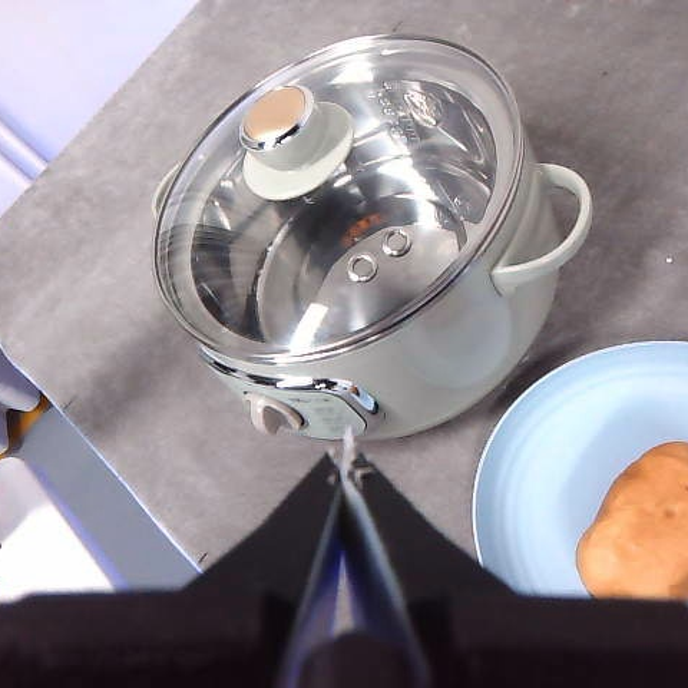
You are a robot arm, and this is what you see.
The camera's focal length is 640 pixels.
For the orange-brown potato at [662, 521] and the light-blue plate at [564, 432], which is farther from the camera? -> the light-blue plate
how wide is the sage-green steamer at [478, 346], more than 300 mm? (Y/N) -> N
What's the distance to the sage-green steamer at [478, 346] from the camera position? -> 36.4 cm
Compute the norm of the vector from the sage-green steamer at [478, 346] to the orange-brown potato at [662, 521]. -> 12.5 cm
